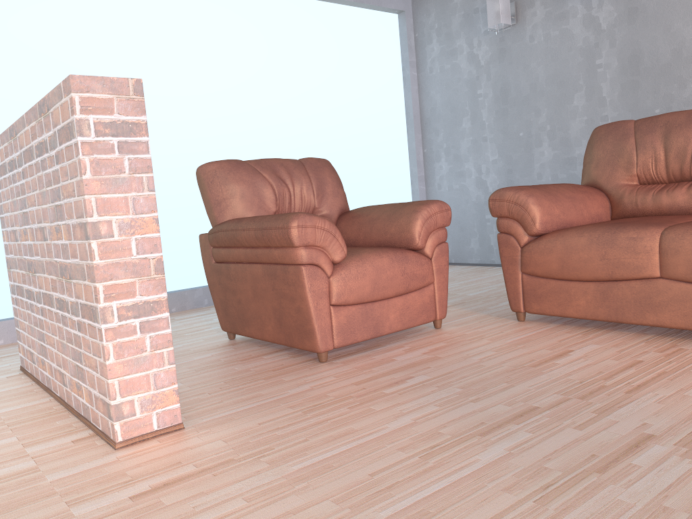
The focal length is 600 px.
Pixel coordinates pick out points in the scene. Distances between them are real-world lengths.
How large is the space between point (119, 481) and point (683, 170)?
2.77 meters

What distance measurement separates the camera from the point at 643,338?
242 cm

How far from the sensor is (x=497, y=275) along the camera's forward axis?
4.57 m

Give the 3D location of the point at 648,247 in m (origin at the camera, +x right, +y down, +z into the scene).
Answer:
(1.19, -0.05, 2.36)

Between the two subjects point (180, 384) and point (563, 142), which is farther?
point (563, 142)

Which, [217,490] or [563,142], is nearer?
[217,490]

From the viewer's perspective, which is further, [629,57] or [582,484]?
[629,57]

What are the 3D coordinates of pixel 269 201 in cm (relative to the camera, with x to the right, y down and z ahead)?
(-38, -29, 300)

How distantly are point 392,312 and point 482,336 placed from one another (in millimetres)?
416

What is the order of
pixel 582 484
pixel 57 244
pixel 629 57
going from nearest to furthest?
1. pixel 582 484
2. pixel 57 244
3. pixel 629 57

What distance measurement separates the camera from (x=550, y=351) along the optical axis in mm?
2351

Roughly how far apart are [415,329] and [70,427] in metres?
1.60

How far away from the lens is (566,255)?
262cm

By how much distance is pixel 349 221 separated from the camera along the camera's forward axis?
3.17 m

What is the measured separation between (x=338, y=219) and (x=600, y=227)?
52.7 inches

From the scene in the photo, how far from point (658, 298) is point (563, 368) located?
57cm

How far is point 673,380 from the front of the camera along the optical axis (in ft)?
6.20

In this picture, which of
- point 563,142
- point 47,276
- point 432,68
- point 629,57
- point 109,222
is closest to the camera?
point 109,222

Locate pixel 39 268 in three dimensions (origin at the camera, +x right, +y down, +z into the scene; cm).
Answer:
(-114, 3, 223)

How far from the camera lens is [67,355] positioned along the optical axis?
2.05m

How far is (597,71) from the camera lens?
166 inches

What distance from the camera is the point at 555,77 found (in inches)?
176

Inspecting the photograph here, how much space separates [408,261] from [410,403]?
0.93m
